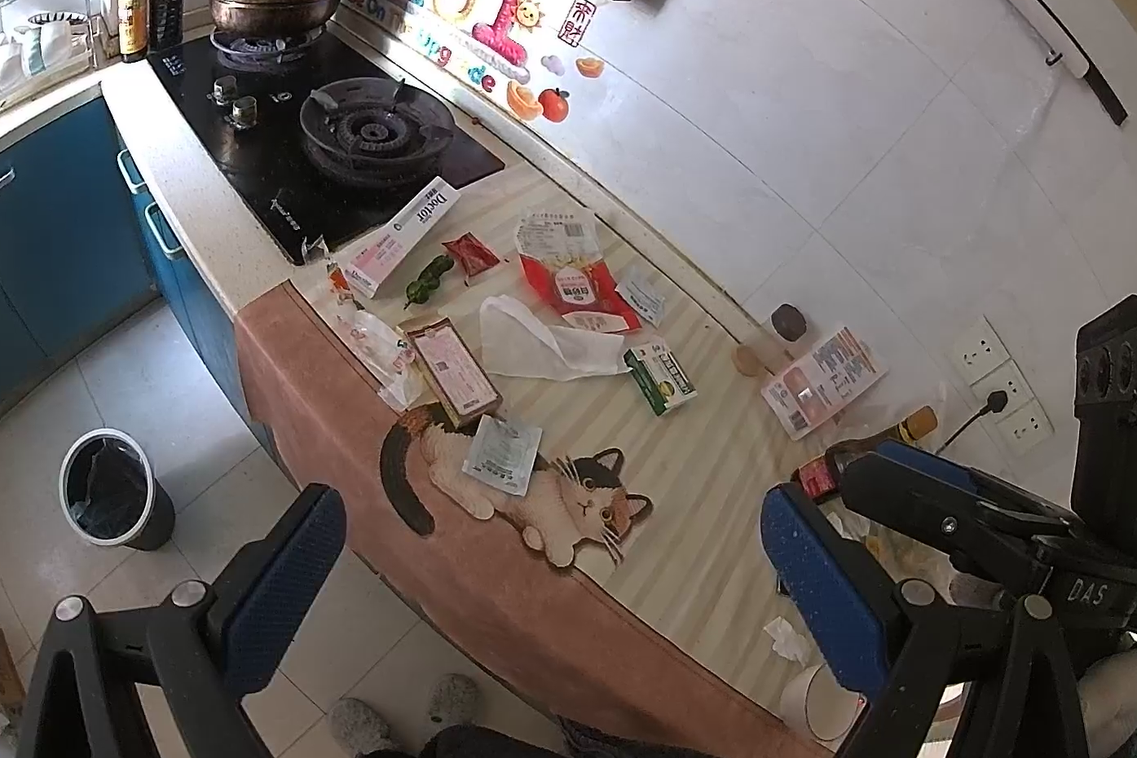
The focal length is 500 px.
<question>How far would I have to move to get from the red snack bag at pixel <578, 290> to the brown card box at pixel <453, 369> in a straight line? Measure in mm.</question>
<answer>I'd say 250 mm.</answer>
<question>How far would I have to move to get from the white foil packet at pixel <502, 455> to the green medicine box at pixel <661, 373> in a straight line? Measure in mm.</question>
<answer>I'd say 283 mm.</answer>
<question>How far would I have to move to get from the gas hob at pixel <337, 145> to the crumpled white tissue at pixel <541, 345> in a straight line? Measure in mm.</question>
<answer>I'd say 435 mm.</answer>
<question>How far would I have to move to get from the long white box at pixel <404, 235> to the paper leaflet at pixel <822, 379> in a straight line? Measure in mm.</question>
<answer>I'd say 678 mm.</answer>
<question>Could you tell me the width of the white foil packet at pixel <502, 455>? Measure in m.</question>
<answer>Around 0.078 m, I'd say.</answer>
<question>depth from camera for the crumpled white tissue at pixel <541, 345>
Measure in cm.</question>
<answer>67.2 cm, roughly.</answer>
